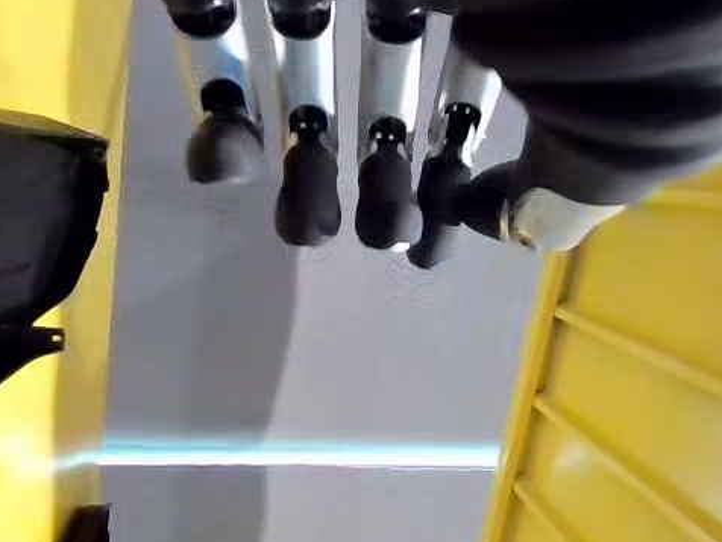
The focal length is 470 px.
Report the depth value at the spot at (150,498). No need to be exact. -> 0.97 m
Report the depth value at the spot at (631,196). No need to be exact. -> 0.09 m
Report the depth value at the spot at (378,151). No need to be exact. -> 0.16 m
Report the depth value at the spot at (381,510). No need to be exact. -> 1.10 m
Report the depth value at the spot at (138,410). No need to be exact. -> 0.92 m
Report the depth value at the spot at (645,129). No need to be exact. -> 0.07 m
